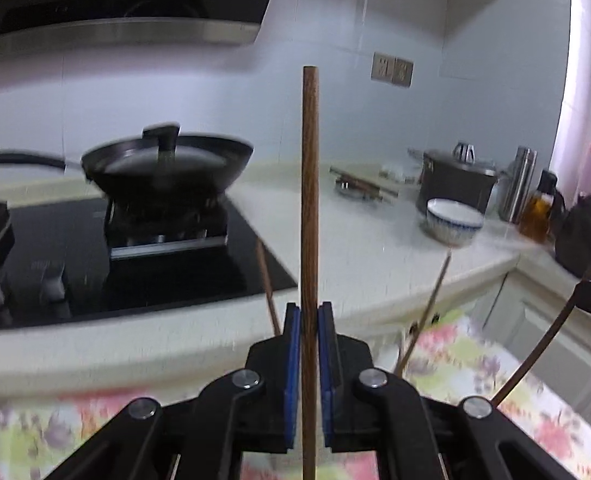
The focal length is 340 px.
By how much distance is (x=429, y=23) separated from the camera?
0.946m

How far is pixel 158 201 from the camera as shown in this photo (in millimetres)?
478

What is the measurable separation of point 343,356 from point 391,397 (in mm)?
21

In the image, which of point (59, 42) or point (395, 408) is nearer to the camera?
point (395, 408)

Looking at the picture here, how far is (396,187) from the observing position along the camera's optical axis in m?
1.015

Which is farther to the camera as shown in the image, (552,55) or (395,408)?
(552,55)

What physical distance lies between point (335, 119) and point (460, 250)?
56.4 centimetres

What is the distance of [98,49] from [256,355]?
843 millimetres

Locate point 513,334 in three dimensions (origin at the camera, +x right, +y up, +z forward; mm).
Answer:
(561, -250, 711)

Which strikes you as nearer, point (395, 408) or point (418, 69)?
point (395, 408)

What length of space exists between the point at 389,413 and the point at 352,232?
0.623 meters

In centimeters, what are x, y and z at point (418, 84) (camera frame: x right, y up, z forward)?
(43.3, 55.3, 104.8)

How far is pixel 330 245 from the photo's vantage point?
24.34 inches

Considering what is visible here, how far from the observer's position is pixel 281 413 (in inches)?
2.87

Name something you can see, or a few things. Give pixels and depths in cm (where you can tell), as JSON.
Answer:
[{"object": "white counter", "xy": [365, 227], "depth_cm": 70.6}, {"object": "black wok", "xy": [169, 161]}]

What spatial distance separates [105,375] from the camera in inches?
12.32

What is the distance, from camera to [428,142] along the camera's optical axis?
3.891 feet

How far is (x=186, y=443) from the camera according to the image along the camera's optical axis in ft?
0.192
